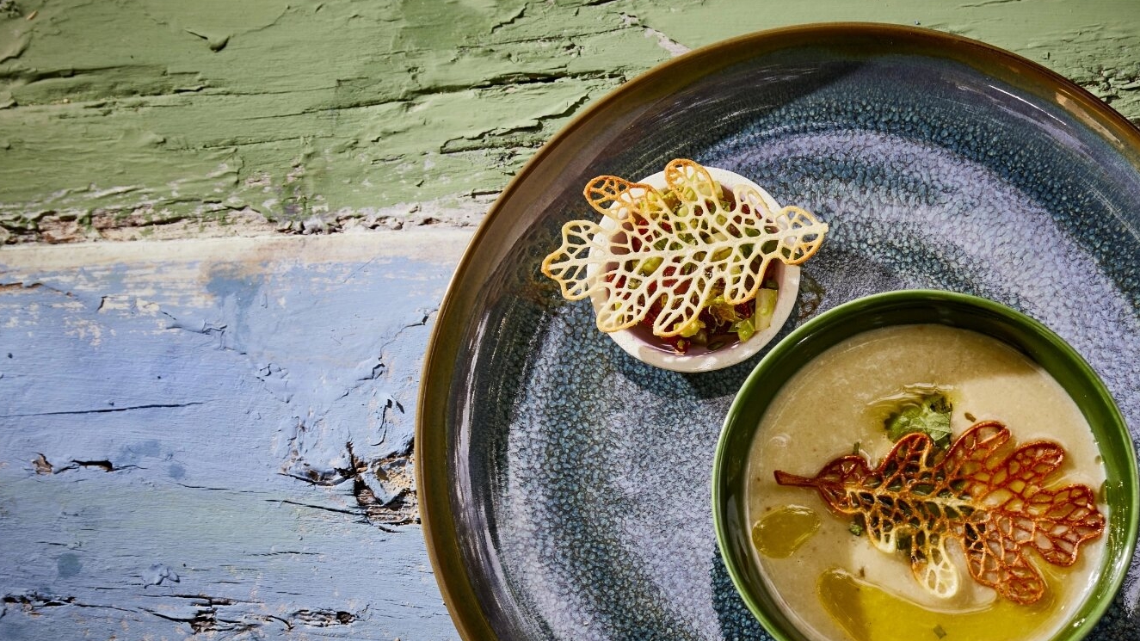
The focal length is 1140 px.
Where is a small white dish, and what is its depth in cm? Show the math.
Pixel: (729, 351)
Endpoints: (674, 371), (770, 195)
Size in pixels = sqrt((770 - 674)**2 + (371 - 195)**2) = 200 px
Actual size ~ 6.6 cm
Distance from the camera = focal length * actual size / size in pixels = 1140 * 6.6 / 200 = 37.6 cm
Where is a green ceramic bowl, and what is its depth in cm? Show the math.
Pixel: (921, 314)
Endpoints: (713, 477), (1136, 470)
Size in pixels = sqrt((1136 - 713)**2 + (477 - 470)**2) = 423 px
Actual size ~ 13.1 cm
Distance from the camera = focal length * actual size / size in pixels = 1140 * 13.1 / 423 = 35.3 cm
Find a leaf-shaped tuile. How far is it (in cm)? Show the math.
Pixel: (964, 508)
Endpoints: (776, 475), (1103, 527)
Size in pixels = sqrt((1103 - 776)**2 + (527 - 475)**2) = 331 px
Actual size ~ 10.5 cm
Distance from the camera = focal length * actual size / size in pixels = 1140 * 10.5 / 331 = 36.2 cm
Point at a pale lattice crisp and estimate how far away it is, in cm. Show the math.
Pixel: (674, 249)
Endpoints: (542, 268), (826, 225)
Size in pixels = sqrt((826 - 542)**2 + (268 - 225)**2) = 287 px
Actual size ~ 9.3 cm
Distance from the camera = focal length * actual size / size in pixels = 1140 * 9.3 / 287 = 36.9 cm
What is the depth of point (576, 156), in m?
0.39
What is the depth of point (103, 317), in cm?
44.8
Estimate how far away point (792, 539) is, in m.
0.37
